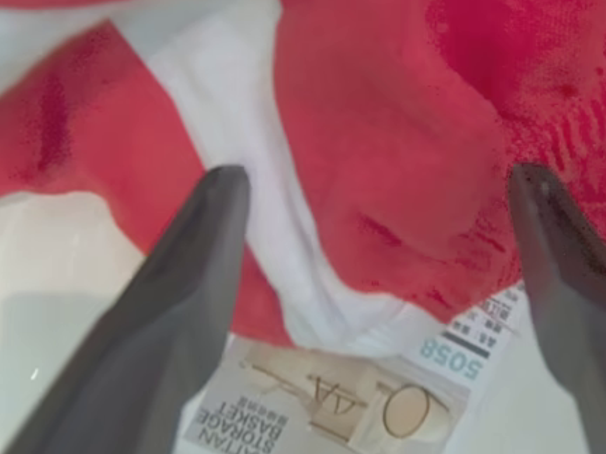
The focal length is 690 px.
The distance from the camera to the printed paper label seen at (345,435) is 17 centimeters.
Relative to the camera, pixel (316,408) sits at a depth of 17 centimeters.
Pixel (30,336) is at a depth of 17 centimeters.
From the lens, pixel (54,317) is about 17 centimeters away.
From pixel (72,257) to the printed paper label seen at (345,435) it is 8 centimeters.
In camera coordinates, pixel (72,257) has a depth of 17 centimeters.
